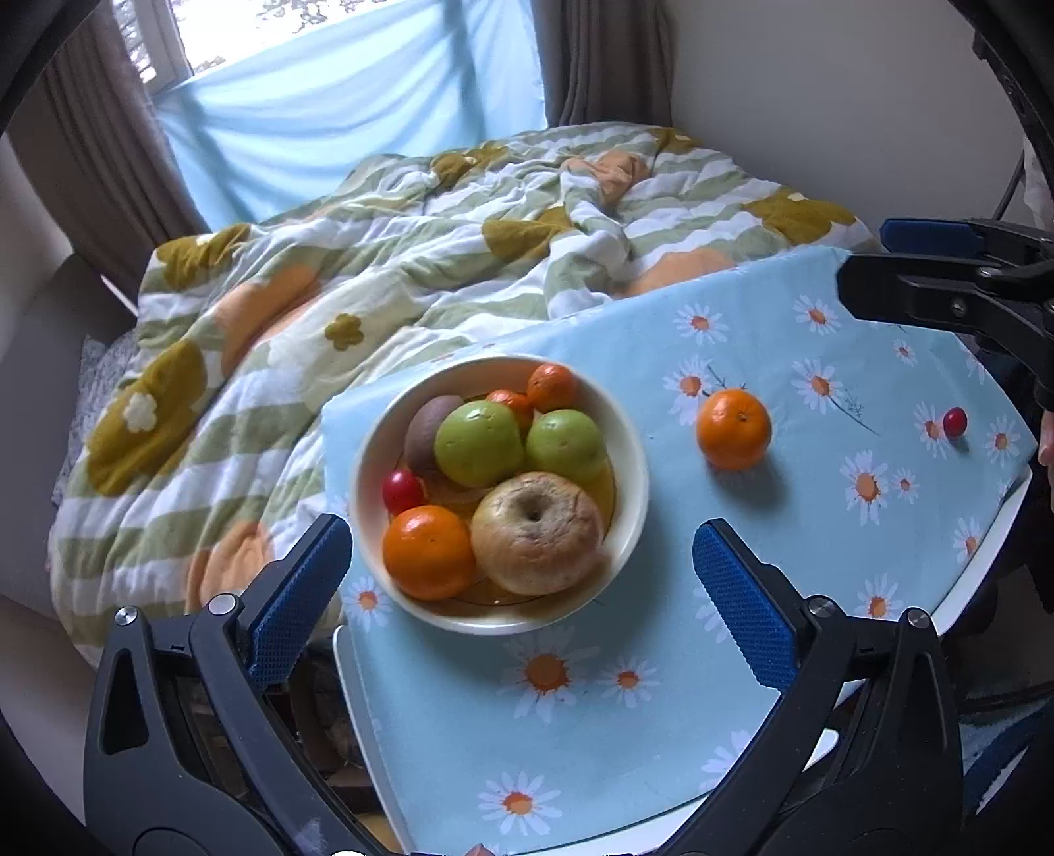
Query: Could you tell me the width of the green fruit located at 477,441?
Result: Around 0.052 meters.
Query: between the blue daisy-print cloth and the orange located at 733,426 which is further from camera
Result: The orange.
Query: Compute the depth of the red cherry tomato located at 400,488 in camera coordinates.
Result: Around 0.262 meters.
